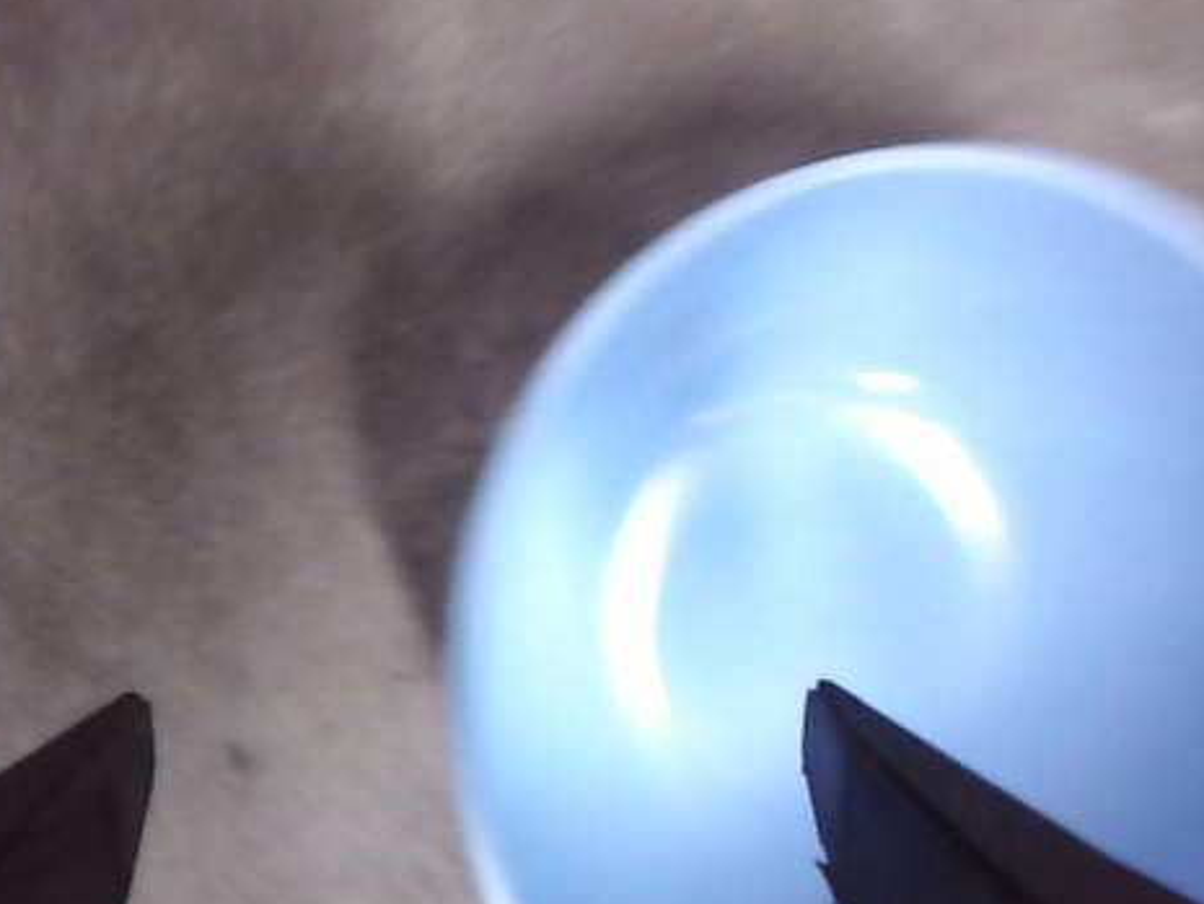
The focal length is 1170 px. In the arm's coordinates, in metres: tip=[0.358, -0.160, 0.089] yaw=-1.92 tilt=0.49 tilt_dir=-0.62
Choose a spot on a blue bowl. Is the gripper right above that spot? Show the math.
Blue bowl: at (879, 594)
Going straight down, the gripper lands at: (472, 705)
Error right in the image ~ 0.070 m
Error up in the image ~ 0.013 m
Image right, in the arm's axes = (cos(yaw), sin(yaw)) = (cos(-1.92), sin(-1.92)) = (-0.342, -0.940)
Image up, in the arm's axes = (-sin(yaw), cos(yaw)) = (0.940, -0.342)
Move = error right * image right + error up * image up = 0.070 * (-0.342, -0.940) + 0.013 * (0.940, -0.342) = (-0.012, -0.070) m
Target = tip + move = (0.358, -0.160) + (-0.012, -0.070) = (0.346, -0.230) m
Length of the move = sqrt((-0.012)**2 + (-0.070)**2) = 0.071 m
Lined up (within 0.02 m)? 0.071 >= 0.02, so no
